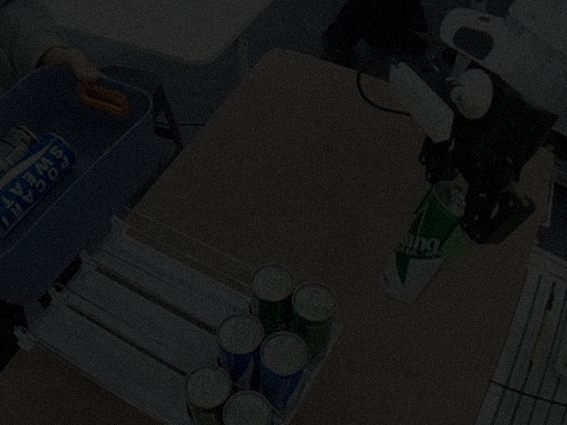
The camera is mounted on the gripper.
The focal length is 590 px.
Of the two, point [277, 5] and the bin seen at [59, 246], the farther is point [277, 5].
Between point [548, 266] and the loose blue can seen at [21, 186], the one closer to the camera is the loose blue can seen at [21, 186].
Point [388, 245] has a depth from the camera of 34.8 inches.
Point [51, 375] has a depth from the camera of 28.6 inches.
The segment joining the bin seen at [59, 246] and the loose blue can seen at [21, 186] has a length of 3.5 inches.
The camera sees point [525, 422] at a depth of 33.7 inches.
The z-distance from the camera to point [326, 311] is 25.7 inches.
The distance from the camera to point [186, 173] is 37.6 inches.
